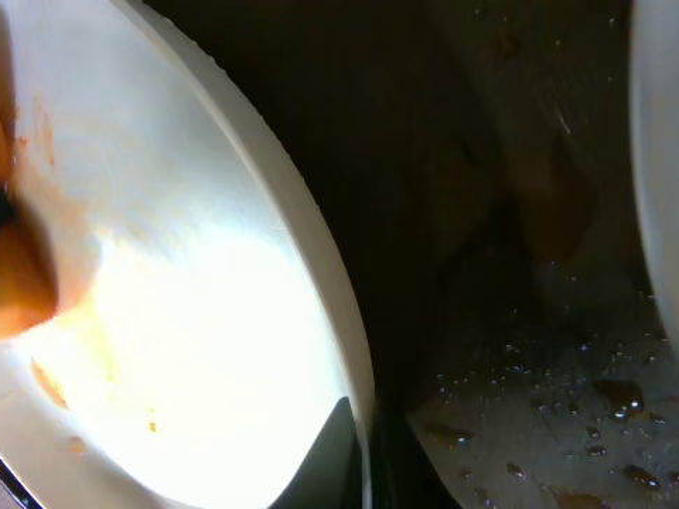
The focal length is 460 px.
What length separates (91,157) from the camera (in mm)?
125

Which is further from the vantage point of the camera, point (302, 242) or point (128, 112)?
point (128, 112)

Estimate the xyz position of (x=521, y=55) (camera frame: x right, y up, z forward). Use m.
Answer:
(0.027, 0.029, 0.065)

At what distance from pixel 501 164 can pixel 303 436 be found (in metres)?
0.08

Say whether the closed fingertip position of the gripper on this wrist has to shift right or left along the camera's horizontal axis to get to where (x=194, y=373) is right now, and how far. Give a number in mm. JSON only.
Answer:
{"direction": "left", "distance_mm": 47}

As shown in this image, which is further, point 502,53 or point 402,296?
point 402,296

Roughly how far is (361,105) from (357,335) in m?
0.04

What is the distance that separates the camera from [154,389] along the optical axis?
5.89 inches

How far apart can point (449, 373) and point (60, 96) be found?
120 millimetres

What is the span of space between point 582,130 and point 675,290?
1.07 inches

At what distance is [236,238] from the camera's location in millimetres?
107

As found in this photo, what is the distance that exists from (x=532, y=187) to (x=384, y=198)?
0.088ft

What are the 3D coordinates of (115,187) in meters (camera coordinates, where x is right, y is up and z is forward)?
(-0.059, 0.018, 0.124)

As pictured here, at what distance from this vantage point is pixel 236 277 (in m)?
0.11

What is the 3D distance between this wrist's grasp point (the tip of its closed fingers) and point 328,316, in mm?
26

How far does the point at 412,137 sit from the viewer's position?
79 mm

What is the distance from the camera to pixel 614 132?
63mm

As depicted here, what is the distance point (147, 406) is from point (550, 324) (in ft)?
0.44

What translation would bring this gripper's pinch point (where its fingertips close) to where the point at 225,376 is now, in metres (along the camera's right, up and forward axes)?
(-0.036, 0.001, 0.033)

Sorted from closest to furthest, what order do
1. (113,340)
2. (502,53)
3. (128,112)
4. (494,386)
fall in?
(502,53) < (494,386) < (128,112) < (113,340)

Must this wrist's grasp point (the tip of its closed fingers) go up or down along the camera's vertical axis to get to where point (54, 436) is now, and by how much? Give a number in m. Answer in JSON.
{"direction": "down", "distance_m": 0.038}

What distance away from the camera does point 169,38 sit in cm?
9.7

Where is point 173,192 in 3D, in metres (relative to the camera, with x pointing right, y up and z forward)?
(-0.040, 0.015, 0.113)

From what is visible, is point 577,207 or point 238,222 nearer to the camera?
point 577,207

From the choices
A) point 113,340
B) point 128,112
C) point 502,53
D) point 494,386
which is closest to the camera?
point 502,53

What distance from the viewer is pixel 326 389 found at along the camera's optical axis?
0.350ft

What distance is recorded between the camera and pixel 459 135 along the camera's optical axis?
74mm
